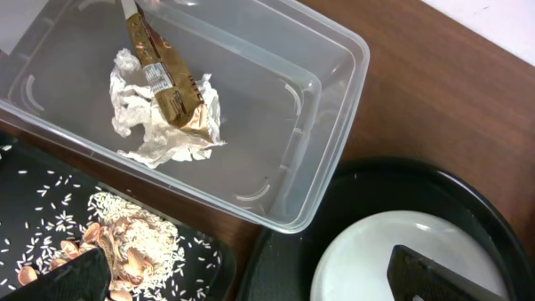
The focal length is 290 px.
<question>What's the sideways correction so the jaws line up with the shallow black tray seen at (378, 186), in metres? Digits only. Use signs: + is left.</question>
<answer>-0.152</answer>
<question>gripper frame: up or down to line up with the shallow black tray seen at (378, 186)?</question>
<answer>down</answer>
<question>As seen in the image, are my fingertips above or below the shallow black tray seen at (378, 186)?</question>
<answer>Below.</answer>
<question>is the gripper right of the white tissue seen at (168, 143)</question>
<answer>Yes.</answer>
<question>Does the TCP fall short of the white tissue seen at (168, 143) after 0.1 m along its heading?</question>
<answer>Yes.</answer>
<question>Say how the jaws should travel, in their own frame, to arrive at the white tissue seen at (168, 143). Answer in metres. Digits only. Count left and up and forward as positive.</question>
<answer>[0.075, -0.030, 0.172]</answer>
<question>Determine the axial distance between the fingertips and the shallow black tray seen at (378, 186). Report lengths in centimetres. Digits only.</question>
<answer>22.6</answer>
